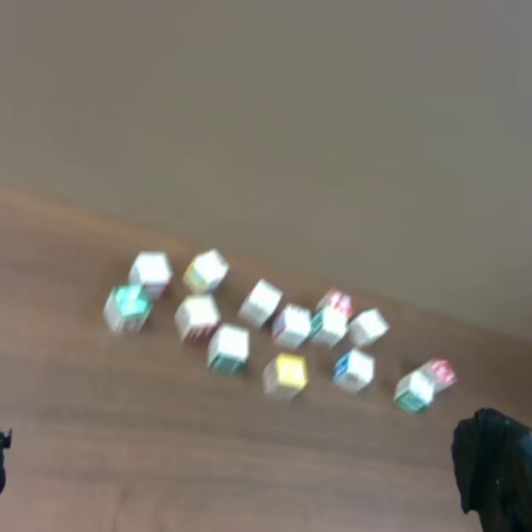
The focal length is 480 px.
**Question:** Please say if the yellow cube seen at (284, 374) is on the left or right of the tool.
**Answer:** right

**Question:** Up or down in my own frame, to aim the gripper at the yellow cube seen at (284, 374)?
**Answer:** Shift down.

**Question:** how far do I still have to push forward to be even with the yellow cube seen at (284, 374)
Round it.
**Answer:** Around 31 centimeters forward.

